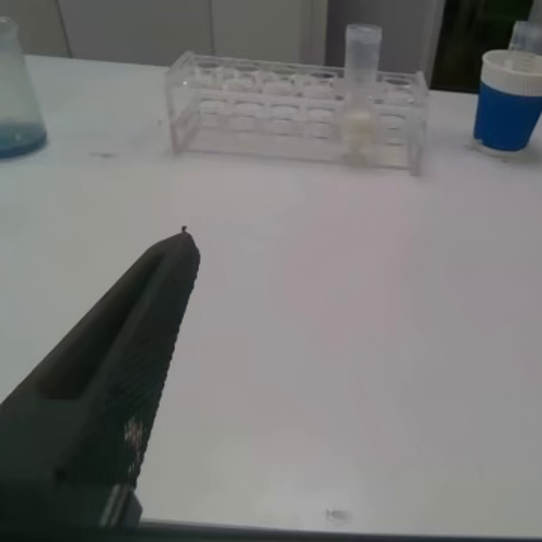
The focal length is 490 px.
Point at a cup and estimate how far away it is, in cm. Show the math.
Location: (521, 74)
Edge pixels: (510, 151), (524, 52)
Apparent size = √((524 - 510)² + (151 - 52)²) = 100 px
Real size ≈ 9.9 cm
Distance from the camera = focal length × real size / apparent size = 490 × 9.9 / 100 = 48.5 cm
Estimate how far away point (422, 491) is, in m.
0.23
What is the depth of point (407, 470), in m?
0.24
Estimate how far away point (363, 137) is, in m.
0.46
